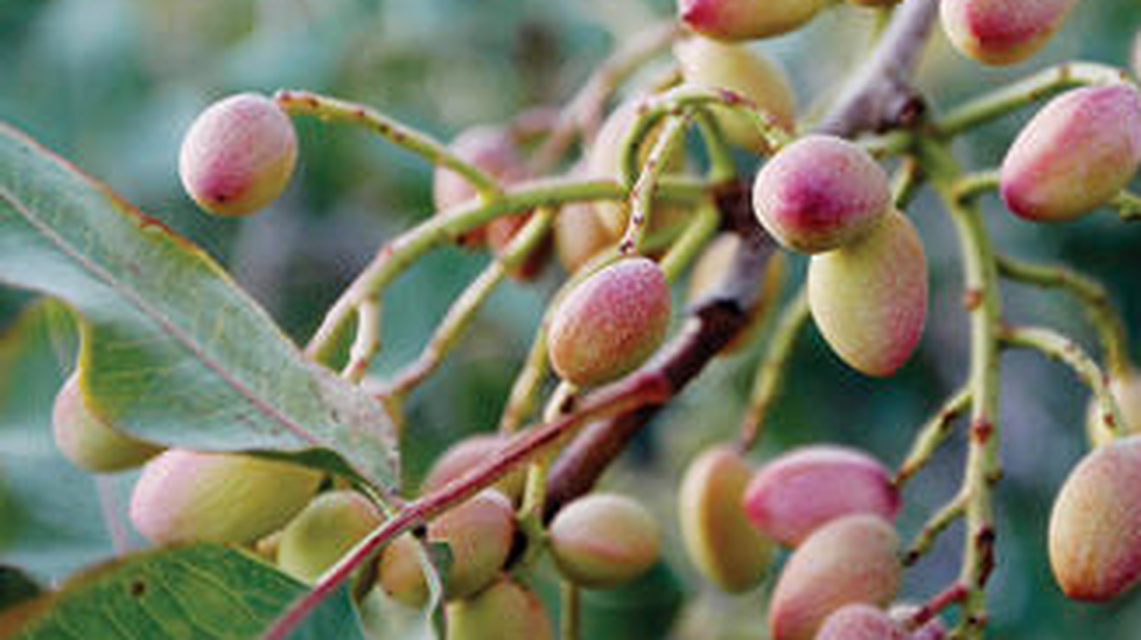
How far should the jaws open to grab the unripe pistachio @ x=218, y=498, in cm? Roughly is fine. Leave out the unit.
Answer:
1
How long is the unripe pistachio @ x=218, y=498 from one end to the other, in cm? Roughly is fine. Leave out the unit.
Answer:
2
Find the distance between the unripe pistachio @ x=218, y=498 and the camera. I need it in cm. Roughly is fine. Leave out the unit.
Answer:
24
